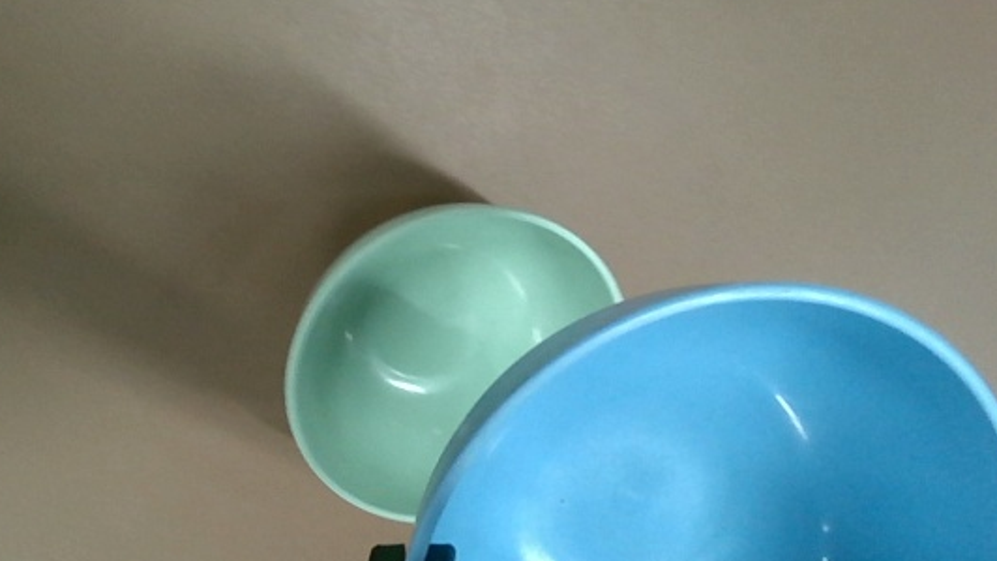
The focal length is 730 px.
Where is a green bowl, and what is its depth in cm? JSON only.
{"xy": [428, 308], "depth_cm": 30.8}
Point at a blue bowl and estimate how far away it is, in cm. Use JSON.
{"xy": [758, 490], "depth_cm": 18.1}
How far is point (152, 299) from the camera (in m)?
0.285
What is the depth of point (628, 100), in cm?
30.9
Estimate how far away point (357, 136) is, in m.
0.282
